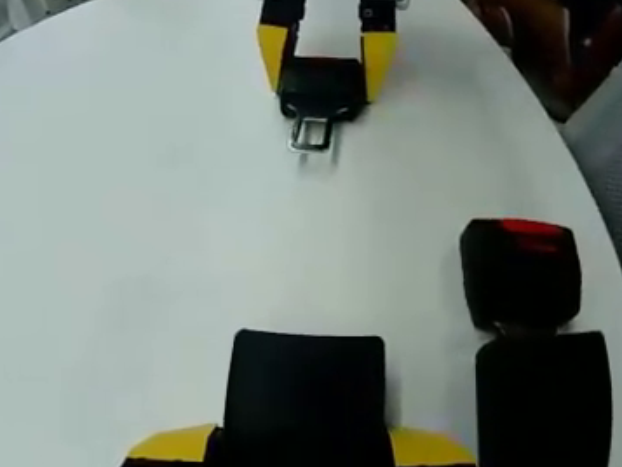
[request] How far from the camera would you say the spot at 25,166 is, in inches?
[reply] It's 9.0 inches away.
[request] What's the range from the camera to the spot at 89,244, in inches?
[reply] The spot at 89,244 sits about 7.2 inches away.
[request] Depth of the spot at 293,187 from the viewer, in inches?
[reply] Its depth is about 7.8 inches.
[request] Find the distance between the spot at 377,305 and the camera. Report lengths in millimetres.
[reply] Estimated at 159 millimetres.
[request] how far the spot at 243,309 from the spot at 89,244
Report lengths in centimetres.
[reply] Roughly 10.1 centimetres in a straight line.
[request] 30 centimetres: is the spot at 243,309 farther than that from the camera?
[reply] no
